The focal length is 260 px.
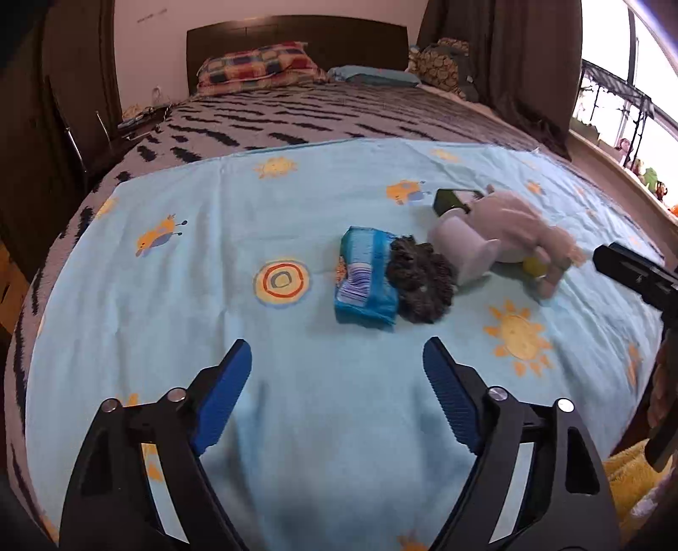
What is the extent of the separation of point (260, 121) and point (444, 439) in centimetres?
70.9

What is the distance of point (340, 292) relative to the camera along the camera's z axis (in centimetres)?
17.1

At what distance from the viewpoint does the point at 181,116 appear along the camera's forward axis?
710 millimetres

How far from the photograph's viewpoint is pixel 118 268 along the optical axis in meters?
0.193

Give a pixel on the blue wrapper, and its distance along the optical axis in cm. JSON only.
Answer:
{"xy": [365, 278], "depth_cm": 17.6}

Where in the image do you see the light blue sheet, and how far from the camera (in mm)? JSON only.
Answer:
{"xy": [297, 382], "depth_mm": 139}

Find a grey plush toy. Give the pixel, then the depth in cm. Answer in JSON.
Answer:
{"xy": [515, 235], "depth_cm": 18.4}

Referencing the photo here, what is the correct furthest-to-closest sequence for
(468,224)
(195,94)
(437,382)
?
(195,94) > (468,224) > (437,382)

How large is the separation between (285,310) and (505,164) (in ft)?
1.683

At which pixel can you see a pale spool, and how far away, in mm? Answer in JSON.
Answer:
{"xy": [462, 250], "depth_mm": 182}

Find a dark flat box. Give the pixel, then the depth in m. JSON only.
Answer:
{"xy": [456, 198], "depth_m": 0.251}

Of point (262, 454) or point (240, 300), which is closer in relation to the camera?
point (262, 454)

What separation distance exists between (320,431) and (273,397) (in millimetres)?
33

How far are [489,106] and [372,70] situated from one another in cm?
70.6

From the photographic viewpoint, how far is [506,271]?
211 mm

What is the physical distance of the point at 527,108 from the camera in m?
0.853

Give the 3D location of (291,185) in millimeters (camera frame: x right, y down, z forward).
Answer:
(-58, -106, 299)

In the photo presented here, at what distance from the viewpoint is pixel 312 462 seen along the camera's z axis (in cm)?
10.8

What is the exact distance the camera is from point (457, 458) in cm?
10.7

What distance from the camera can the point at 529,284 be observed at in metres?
0.199

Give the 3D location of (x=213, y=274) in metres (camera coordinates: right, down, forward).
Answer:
(-0.103, 0.001, 0.196)
